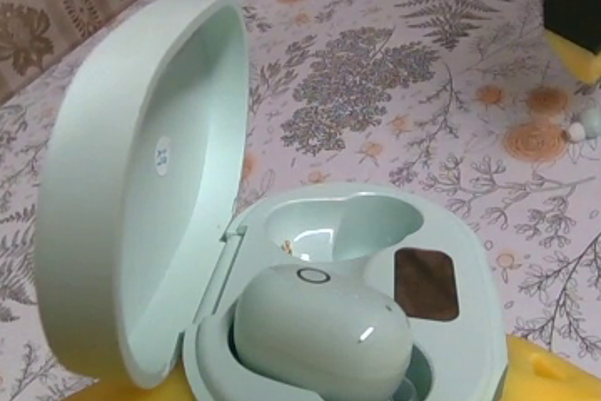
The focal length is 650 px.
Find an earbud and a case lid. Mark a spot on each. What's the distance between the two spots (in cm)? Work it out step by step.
Earbud: pixel (313, 328), depth ≈ 7.2 cm
Case lid: pixel (101, 206), depth ≈ 6.1 cm
Gap across the image ≈ 2.5 cm
Depth gap = 7.2 - 6.1 = 1.1 cm
Total distance = √(gap across the image² + depth gap²) = √(2.5² + 1.1²) = 2.7 cm
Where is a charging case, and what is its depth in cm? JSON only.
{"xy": [146, 256], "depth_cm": 8.6}
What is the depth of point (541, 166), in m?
0.397
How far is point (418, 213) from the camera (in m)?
0.103
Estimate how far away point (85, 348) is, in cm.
6.5
